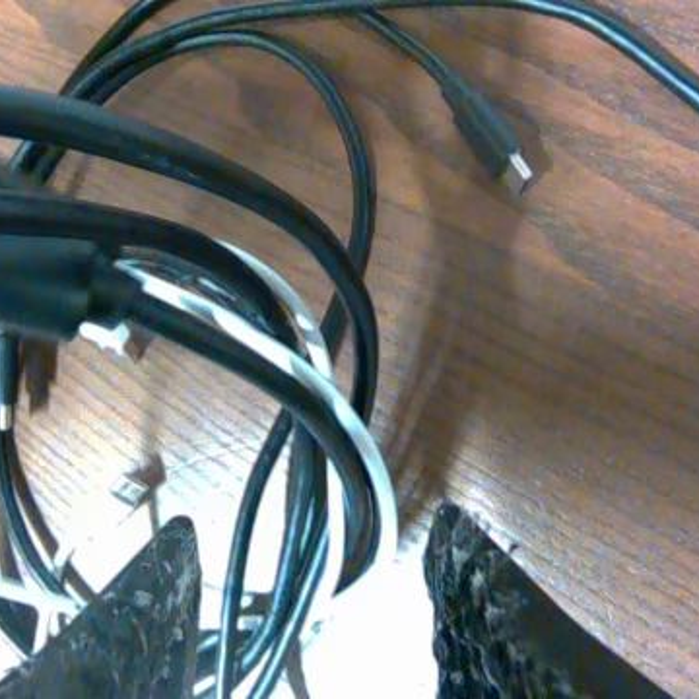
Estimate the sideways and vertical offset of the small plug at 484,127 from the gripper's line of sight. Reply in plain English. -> In the plane perpendicular to the gripper's axis, the tool must move to align with the small plug at 484,127 by 4.4 cm right and 5.7 cm up.
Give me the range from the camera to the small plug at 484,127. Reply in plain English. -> The z-distance from the camera to the small plug at 484,127 is 14.9 cm.
